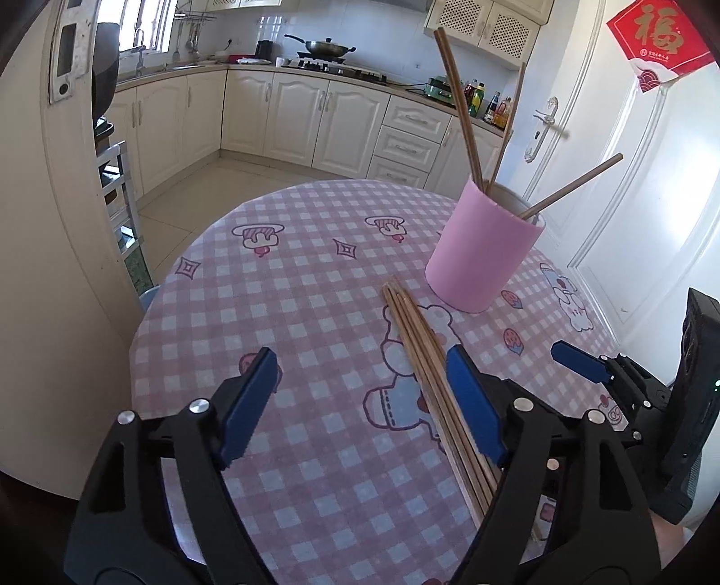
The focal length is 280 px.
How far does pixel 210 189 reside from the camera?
152.0 cm

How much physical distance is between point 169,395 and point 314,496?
10.6 cm

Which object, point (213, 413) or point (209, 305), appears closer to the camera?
point (213, 413)

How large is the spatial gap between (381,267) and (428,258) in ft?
0.213

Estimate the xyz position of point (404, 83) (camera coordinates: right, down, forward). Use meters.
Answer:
(0.328, -1.513, 1.778)

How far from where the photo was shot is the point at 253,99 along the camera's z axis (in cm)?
156.1

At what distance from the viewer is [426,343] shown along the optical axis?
206mm

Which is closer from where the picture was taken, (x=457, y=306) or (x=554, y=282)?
(x=457, y=306)

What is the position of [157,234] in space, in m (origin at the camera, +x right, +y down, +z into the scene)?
(-1.062, -0.223, 1.142)

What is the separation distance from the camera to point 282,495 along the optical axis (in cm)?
11.3

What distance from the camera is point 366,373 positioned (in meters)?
0.185

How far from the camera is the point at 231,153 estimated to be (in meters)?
1.864

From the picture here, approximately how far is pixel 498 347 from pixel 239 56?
2624mm

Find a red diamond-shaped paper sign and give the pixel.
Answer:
(659, 42)

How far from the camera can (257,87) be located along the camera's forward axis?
1.500 meters

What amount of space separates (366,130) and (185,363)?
179.9 centimetres

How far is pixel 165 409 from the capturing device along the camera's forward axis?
0.124 m

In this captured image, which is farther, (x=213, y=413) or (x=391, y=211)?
(x=391, y=211)
